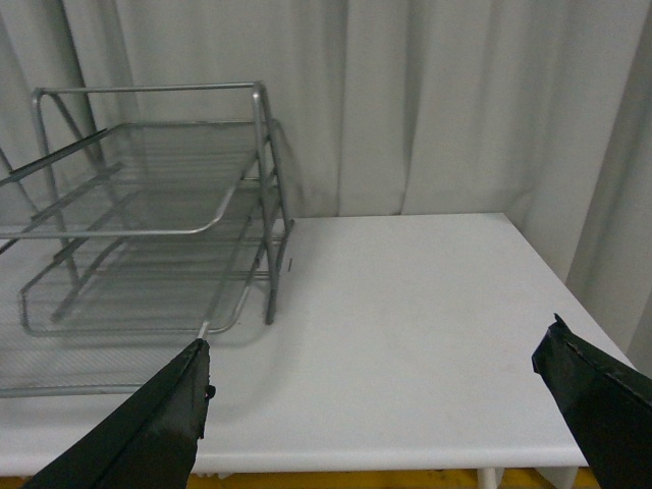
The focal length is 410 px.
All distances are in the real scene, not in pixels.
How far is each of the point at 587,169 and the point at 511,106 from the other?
156 millimetres

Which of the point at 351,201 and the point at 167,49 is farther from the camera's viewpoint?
the point at 351,201

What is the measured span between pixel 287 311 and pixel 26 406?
29.1 centimetres

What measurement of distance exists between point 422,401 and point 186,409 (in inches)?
13.97

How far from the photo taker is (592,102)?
600mm

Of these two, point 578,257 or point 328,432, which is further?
point 578,257

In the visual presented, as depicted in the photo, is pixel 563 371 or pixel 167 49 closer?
pixel 563 371

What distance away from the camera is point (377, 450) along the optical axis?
1.165 ft

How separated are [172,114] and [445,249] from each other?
481 millimetres

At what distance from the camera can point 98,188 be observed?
534 mm

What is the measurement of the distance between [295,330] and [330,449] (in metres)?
0.16

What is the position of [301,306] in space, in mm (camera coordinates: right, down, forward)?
(-33, 74, 529)

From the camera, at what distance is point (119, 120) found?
0.64 m

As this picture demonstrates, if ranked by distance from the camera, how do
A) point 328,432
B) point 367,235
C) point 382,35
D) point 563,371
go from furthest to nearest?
point 367,235 → point 382,35 → point 328,432 → point 563,371

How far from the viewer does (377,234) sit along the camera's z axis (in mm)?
686

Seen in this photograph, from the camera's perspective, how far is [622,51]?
0.55m

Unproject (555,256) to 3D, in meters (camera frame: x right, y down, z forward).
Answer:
(0.388, 0.012, 0.682)

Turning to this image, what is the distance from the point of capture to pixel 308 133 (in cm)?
65.3

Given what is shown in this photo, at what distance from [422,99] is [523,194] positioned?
0.26 m

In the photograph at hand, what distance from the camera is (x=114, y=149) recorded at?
627 mm

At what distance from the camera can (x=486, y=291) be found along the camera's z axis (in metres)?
0.55

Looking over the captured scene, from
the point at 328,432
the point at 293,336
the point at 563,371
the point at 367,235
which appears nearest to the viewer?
the point at 563,371

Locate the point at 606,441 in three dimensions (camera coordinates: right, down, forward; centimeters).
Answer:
(5.7, 3.9, 8.1)
